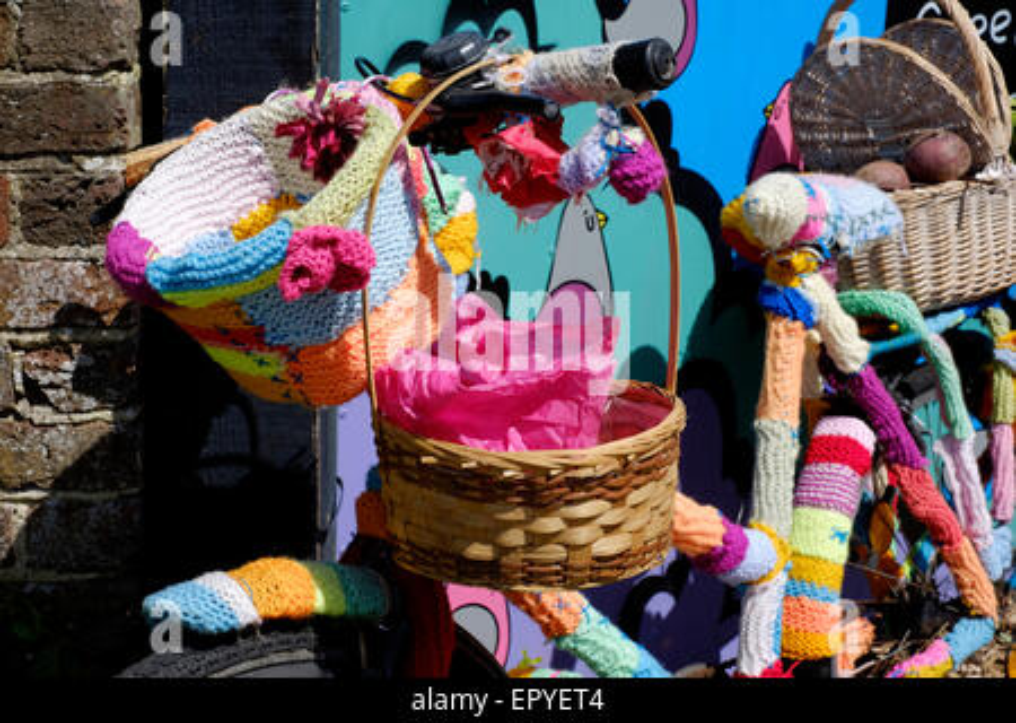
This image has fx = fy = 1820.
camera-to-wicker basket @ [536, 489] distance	1.5 m
